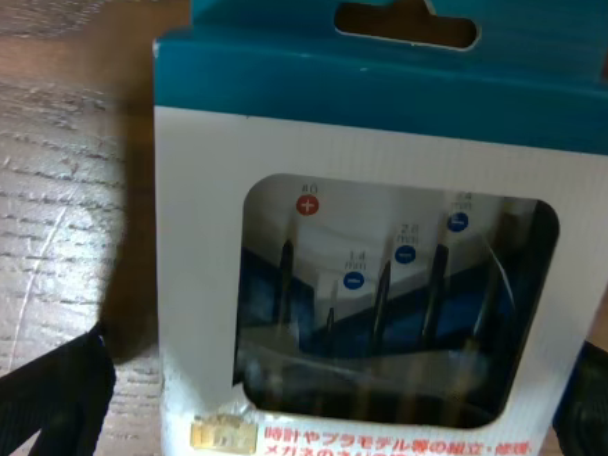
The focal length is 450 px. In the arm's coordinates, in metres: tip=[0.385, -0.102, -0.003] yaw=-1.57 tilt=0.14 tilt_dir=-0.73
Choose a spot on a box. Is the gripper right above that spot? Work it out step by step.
Box: at (482, 143)
Where the gripper would land: (321, 371)
Error right in the image ≈ 0.021 m
Error up in the image ≈ 0.052 m
Image right, in the arm's axes = (cos(yaw), sin(yaw)) = (cos(-1.57), sin(-1.57)) = (0.001, -1.000)
Image up, in the arm's axes = (-sin(yaw), cos(yaw)) = (1.000, 0.001)
Move = error right * image right + error up * image up = 0.021 * (0.001, -1.000) + 0.052 * (1.000, 0.001) = (0.052, -0.021) m
Target = tip + move = (0.385, -0.102) + (0.052, -0.021) = (0.437, -0.123) m
Length of the move = sqrt(0.052^2 + (-0.021)^2) = 0.056 m
Lined up (within 0.02 m)? 0.056 >= 0.02, so no
